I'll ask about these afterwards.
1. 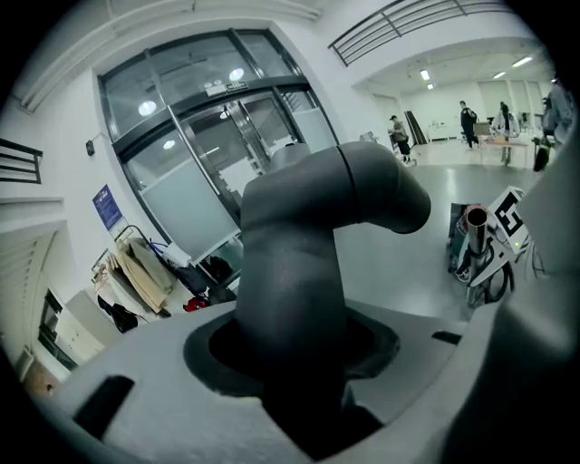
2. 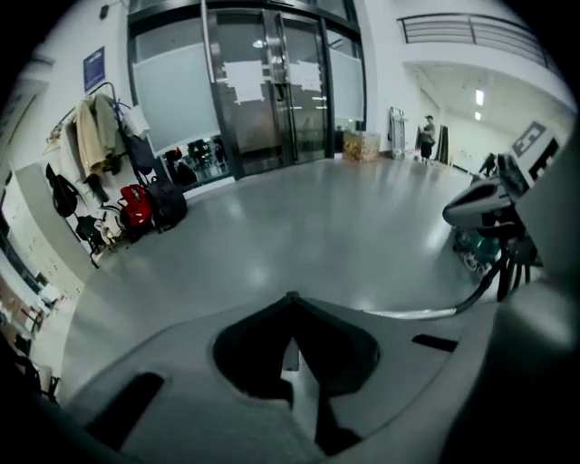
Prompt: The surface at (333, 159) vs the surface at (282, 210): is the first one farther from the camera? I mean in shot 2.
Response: yes

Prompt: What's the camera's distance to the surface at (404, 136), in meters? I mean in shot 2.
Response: 2.26

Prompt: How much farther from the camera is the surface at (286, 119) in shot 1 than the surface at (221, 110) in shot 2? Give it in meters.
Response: 0.84

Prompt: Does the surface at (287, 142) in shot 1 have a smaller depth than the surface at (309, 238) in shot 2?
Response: no

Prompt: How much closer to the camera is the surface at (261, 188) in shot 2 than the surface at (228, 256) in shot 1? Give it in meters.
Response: 0.60

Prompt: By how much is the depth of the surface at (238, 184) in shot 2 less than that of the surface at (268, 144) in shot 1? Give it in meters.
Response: 0.34

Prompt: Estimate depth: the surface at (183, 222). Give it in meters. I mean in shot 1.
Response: 1.61

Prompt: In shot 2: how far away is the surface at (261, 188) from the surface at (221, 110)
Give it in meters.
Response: 1.10

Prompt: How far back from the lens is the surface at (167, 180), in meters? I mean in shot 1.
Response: 1.40

